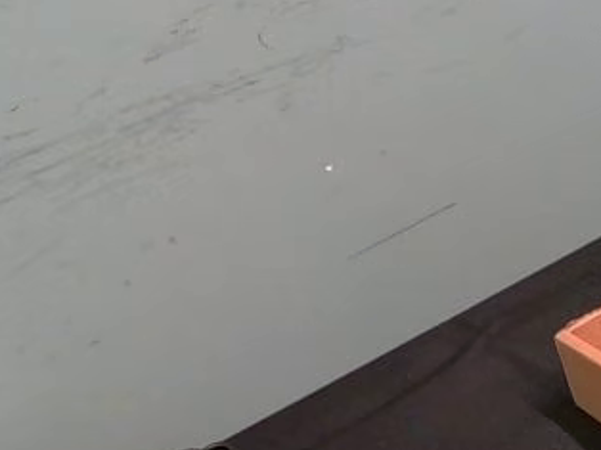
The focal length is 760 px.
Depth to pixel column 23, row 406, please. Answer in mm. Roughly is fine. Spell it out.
Six hundred eighty-four millimetres.
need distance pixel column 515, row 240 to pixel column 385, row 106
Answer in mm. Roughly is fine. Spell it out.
Two hundred six millimetres.
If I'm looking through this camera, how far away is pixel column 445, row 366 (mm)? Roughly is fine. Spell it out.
Four hundred thirteen millimetres.
